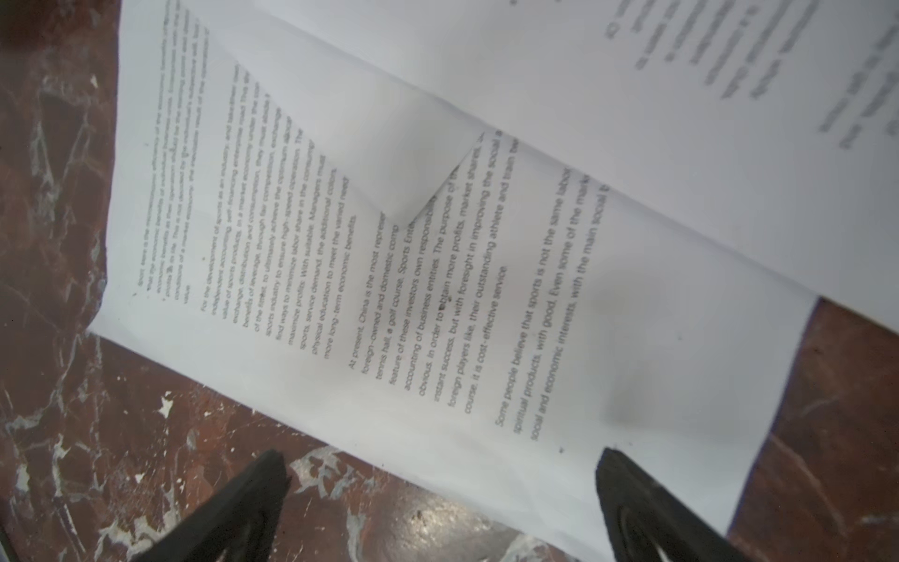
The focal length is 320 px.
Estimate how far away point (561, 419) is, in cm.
11.4
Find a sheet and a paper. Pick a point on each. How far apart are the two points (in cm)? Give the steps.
Sheet: at (394, 135), depth ≈ 12.3 cm
Paper: at (516, 334), depth ≈ 11.7 cm
Difference across the image ≈ 8.5 cm
Depth difference = 12.3 - 11.7 = 0.6 cm
Distance = √(difference across the image² + depth difference²) = √(8.5² + 0.6²) = 8.5 cm
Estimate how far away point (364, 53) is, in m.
0.123
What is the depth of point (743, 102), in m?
0.093
